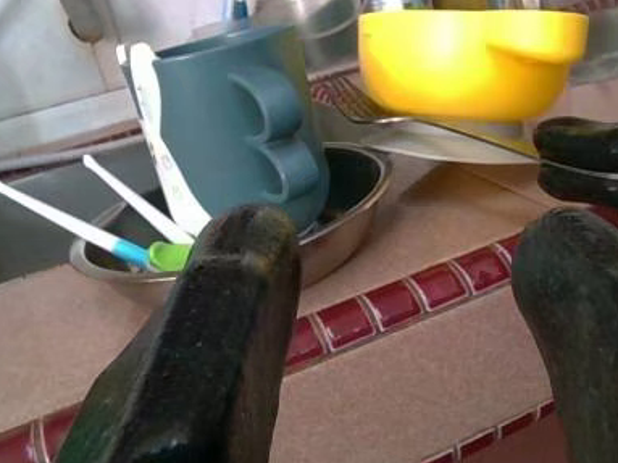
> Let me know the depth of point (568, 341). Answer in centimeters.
around 8.6 cm
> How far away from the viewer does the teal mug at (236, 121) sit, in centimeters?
around 26.2 cm
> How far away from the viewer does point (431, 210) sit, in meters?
around 0.302 m
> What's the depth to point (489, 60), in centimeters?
around 26.8 cm
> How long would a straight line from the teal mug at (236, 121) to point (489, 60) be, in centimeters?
around 11.0 cm
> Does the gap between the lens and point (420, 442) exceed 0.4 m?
no
